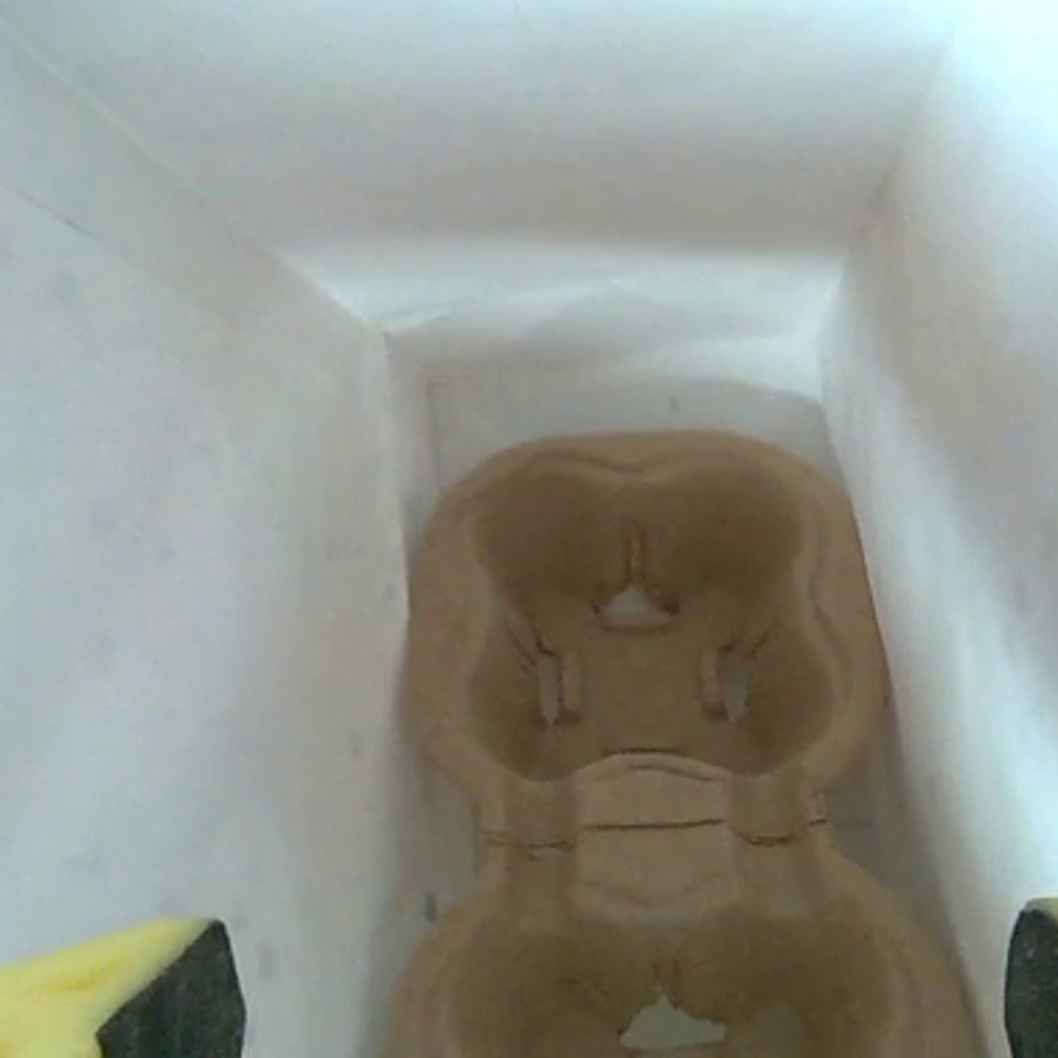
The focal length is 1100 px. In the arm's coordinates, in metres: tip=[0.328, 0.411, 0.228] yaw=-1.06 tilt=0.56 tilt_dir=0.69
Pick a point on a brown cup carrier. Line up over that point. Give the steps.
Brown cup carrier: at (646, 672)
Spot straight below the gripper: (691, 781)
Error right in the picture ≈ -0.014 m
Error up in the picture ≈ 0.023 m
Picture right, in the arm's axes = (cos(yaw), sin(yaw)) = (cos(-1.06), sin(-1.06)) = (0.489, -0.872)
Picture up, in the arm's axes = (-sin(yaw), cos(yaw)) = (0.872, 0.489)
Move = error right · picture right + error up · picture up = -0.014 · (0.489, -0.872) + 0.023 · (0.872, 0.489) = (0.013, 0.023) m
Goal = tip + move = (0.328, 0.411) + (0.013, 0.023) = (0.341, 0.434) m
Length of the move = √(0.013² + 0.023²) = 0.026 m
Lined up already (within 0.02 m)? 0.026 ≥ 0.02, so no
